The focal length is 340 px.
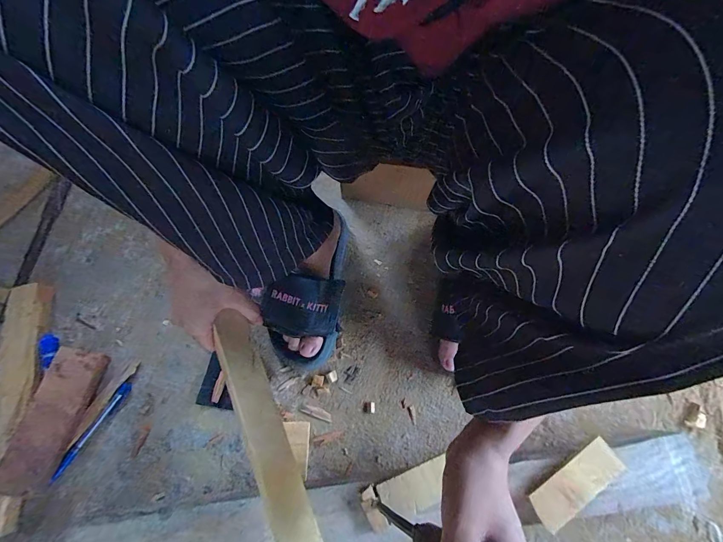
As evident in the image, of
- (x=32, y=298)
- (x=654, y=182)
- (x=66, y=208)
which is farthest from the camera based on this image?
(x=66, y=208)

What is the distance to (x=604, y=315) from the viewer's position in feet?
0.534

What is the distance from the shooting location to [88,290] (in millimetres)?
552

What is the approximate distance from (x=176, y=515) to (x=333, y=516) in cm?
18.1

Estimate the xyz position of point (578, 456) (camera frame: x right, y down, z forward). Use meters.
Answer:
(0.256, 0.220, 0.404)

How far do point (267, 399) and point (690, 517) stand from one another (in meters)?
0.551

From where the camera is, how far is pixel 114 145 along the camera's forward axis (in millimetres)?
170

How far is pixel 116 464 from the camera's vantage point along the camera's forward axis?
46.2 cm

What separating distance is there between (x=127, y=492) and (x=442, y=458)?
408 mm

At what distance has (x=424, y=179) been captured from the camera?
604 millimetres

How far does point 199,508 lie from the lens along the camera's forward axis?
0.400 meters

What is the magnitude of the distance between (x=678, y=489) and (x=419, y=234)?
457 millimetres

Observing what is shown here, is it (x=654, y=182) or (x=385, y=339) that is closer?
(x=654, y=182)

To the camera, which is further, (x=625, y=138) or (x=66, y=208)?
(x=66, y=208)

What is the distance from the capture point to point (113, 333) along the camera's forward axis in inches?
20.58

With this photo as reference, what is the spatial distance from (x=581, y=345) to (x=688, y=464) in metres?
0.416

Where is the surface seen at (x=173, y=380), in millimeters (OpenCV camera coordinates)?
(-275, 160, 499)

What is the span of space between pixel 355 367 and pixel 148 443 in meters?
0.302

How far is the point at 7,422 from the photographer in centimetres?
45.3

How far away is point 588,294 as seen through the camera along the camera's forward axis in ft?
0.570

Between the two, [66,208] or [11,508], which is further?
[66,208]

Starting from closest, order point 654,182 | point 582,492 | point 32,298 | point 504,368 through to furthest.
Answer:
point 654,182, point 504,368, point 582,492, point 32,298

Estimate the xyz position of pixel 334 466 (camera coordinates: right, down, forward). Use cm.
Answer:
(-3.7, 26.2, 45.6)
